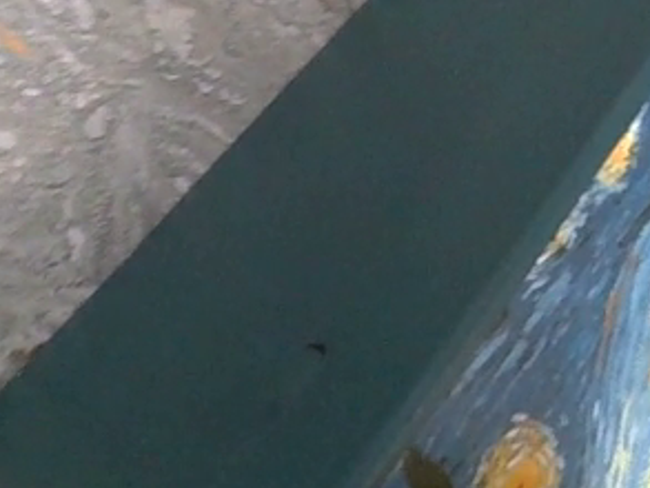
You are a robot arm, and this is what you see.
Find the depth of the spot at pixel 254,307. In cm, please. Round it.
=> 10 cm
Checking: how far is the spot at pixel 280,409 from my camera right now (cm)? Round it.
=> 8 cm
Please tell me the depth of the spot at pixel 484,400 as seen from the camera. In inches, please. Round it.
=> 3 in
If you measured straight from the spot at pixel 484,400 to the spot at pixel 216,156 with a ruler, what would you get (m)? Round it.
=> 0.08 m
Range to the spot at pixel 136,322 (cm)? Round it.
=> 12 cm
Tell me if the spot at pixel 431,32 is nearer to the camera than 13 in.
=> Yep
